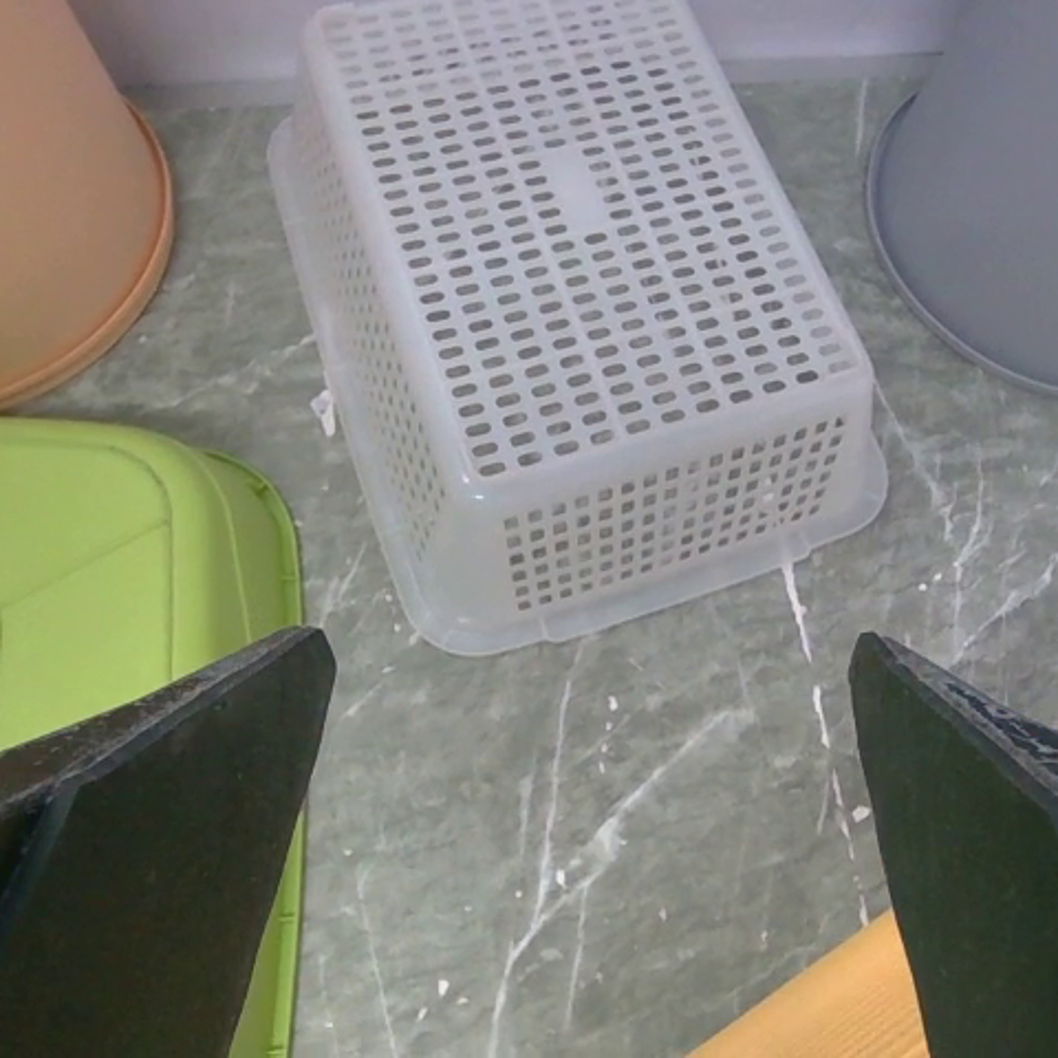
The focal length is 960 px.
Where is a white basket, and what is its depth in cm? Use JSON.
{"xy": [598, 373], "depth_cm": 40.7}
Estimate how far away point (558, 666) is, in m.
0.46
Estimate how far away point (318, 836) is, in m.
0.43
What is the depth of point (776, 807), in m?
0.45
